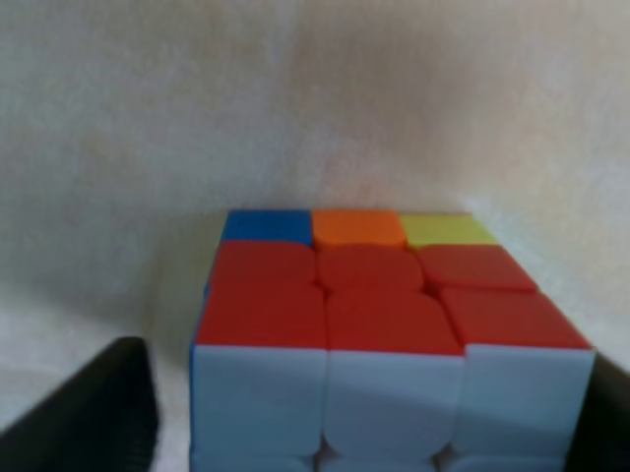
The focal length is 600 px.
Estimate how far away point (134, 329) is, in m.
0.14
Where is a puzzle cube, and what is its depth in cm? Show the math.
Pixel: (357, 265)
Opposite edges: (318, 267), (419, 267)
Apparent span = 419 − 318 = 101 px
True span ≈ 1.7 cm
Depth = focal length × true span ÷ apparent span = 600 × 1.7 ÷ 101 = 10.1 cm
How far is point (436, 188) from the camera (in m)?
0.13
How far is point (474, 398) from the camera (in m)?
0.09
